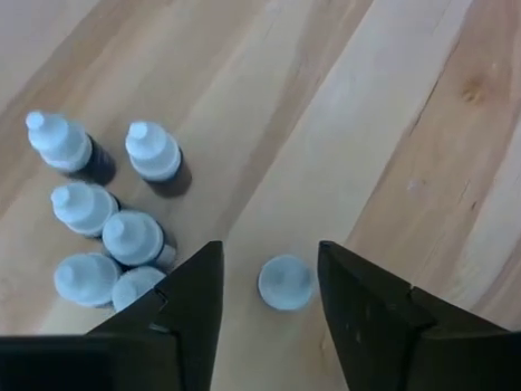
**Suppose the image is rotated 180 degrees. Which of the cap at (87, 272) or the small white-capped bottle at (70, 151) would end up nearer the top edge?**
the cap

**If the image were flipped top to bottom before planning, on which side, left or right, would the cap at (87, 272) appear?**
left

